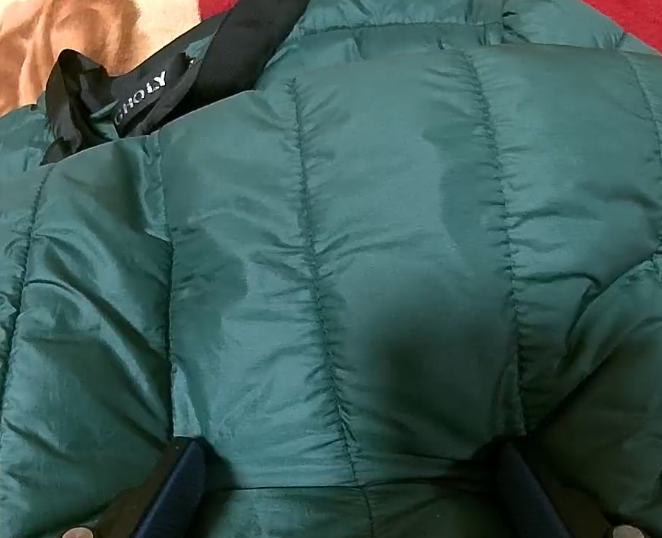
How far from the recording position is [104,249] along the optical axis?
11.2 centimetres

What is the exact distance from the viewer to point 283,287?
0.104 metres

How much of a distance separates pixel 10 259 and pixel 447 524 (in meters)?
0.141

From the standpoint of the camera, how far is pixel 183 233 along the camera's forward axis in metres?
0.117

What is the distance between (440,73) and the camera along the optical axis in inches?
4.17

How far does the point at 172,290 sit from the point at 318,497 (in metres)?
0.065

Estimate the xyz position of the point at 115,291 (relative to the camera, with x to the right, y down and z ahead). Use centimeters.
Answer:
(-5.6, 0.5, 11.0)

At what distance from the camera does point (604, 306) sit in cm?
9.5

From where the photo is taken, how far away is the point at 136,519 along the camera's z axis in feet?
0.231

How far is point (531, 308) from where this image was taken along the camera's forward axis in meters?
0.095

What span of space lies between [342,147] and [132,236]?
0.060 meters

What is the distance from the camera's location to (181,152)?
4.85 inches

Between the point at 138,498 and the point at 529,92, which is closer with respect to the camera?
the point at 138,498

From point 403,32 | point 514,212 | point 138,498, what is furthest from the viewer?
point 403,32

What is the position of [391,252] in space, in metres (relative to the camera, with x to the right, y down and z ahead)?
(0.013, -0.004, 0.100)

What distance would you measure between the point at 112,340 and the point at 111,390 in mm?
13

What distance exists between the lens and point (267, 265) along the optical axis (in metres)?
0.106

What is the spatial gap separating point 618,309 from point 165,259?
11.7 centimetres

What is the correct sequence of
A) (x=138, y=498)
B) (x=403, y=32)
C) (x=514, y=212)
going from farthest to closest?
(x=403, y=32), (x=514, y=212), (x=138, y=498)

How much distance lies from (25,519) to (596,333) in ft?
0.486

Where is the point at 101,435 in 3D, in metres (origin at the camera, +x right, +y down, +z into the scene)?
(-0.058, 0.040, 0.098)

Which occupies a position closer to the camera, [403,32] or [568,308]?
[568,308]
